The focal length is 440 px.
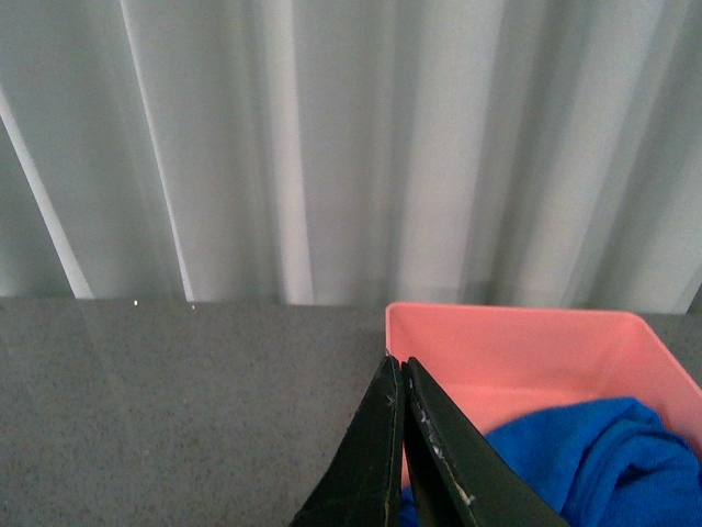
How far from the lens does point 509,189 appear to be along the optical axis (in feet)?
1.750

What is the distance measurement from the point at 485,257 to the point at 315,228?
231 mm

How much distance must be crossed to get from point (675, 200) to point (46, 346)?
30.86 inches

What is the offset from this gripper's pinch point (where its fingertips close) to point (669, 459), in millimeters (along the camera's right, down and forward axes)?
(221, 115, 211)

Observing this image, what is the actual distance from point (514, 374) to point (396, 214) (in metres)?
0.231

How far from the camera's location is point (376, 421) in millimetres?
76

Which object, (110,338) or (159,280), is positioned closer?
(110,338)

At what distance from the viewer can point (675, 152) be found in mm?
495

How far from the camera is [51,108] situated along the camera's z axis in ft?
1.599

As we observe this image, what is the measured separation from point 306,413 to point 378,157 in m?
0.300

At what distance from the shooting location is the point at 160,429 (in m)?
0.431

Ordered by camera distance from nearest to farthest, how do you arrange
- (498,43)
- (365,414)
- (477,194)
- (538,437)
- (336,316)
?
(365,414) → (538,437) → (498,43) → (477,194) → (336,316)

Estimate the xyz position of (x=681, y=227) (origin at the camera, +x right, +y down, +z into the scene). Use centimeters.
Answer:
(39.7, -4.9, 51.9)

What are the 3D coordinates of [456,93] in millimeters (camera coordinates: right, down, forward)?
(110, -182, 453)

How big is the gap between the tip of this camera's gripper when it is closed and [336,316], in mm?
500

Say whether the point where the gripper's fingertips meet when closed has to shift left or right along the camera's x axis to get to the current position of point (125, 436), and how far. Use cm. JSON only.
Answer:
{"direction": "left", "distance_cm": 22.9}

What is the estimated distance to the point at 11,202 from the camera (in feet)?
1.861

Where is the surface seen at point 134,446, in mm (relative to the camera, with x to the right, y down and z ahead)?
(-208, 170, 415)

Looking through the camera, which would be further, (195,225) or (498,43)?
(195,225)

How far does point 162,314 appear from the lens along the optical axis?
0.596 metres

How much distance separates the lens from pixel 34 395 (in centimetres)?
46.9

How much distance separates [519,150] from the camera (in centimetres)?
50.6

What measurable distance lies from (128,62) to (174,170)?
0.120 meters

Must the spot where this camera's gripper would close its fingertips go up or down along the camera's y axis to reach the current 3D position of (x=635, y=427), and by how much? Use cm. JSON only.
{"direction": "down", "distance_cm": 9.7}

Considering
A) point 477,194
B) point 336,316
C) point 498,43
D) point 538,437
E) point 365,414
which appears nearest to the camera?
point 365,414

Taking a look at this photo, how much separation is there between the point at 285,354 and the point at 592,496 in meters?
0.340
